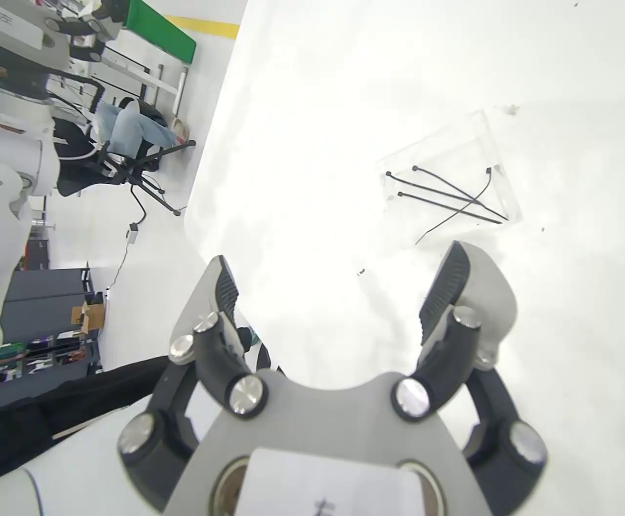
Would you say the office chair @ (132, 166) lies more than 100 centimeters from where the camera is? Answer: Yes
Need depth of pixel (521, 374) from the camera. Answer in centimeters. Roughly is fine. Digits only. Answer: 18
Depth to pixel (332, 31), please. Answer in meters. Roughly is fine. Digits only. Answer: 0.30
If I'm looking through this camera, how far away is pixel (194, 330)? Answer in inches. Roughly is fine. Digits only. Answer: 3
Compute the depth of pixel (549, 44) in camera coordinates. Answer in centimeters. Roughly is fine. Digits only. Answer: 18
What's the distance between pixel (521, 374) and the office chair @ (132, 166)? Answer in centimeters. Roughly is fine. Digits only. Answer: 235
